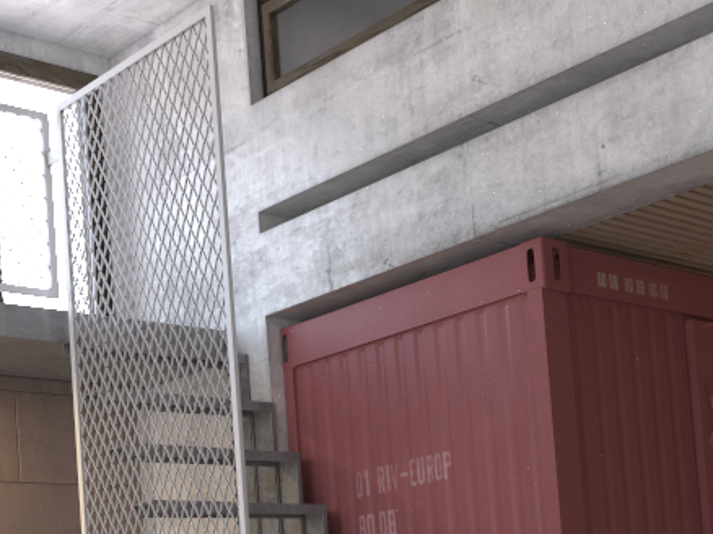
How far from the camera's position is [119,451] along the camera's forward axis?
6928 millimetres

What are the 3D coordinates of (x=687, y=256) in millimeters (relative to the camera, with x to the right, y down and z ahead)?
(1631, -64, 7084)

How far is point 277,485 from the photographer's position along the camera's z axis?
7.46m

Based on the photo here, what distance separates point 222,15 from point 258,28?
0.25 meters

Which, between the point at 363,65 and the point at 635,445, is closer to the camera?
the point at 635,445

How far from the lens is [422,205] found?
22.5 ft

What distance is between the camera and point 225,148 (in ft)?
26.8

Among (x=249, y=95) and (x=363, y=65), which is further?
(x=249, y=95)

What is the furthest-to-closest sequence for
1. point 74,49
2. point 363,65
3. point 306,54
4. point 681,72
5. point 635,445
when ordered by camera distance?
point 74,49, point 306,54, point 363,65, point 635,445, point 681,72

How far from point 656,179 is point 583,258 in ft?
2.46

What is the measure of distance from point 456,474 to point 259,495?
1404mm

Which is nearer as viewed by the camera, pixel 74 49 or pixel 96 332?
pixel 96 332

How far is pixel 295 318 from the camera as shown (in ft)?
25.6

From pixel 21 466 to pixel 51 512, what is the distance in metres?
0.29

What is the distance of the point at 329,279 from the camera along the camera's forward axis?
24.1ft

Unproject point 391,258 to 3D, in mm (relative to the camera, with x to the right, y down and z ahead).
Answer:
(169, -38, 6986)

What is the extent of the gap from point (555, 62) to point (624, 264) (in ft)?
3.35

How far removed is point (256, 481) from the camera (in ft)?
25.0

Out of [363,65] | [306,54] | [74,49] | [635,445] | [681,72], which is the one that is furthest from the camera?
[74,49]

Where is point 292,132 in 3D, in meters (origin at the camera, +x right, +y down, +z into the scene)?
(-0.32, -0.66, 7.72)

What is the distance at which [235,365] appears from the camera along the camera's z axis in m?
6.14

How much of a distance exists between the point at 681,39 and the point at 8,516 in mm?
4281

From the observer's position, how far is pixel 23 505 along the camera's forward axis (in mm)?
7844
